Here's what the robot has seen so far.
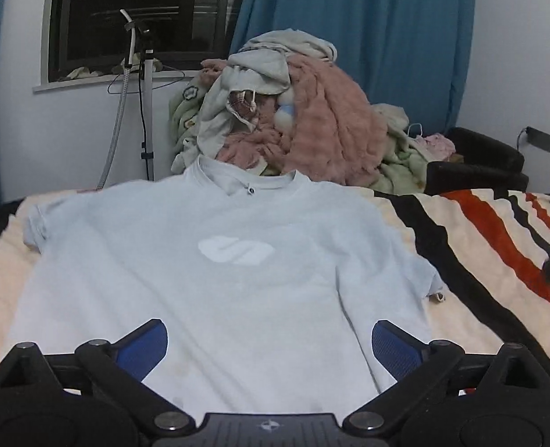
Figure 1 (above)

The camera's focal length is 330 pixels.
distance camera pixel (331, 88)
1117 mm
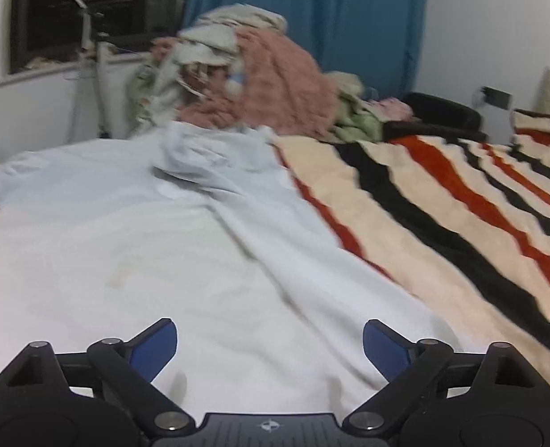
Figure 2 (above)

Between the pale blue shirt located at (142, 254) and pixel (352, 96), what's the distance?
1292 mm
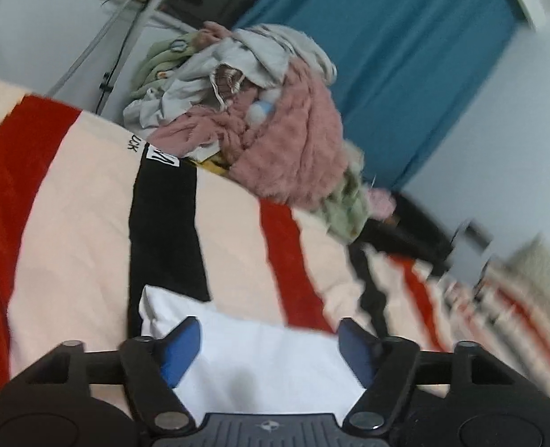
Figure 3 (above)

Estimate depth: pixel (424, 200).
1930 mm
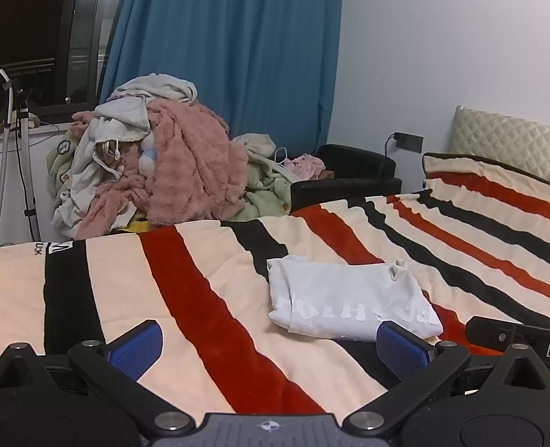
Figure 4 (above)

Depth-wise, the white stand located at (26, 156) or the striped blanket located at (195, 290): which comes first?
The striped blanket
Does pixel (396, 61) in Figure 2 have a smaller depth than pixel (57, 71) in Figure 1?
No
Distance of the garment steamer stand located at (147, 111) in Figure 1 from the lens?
1223 mm
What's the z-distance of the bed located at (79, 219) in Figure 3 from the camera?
279 mm
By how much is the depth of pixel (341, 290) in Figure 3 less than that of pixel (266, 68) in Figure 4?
1325 mm
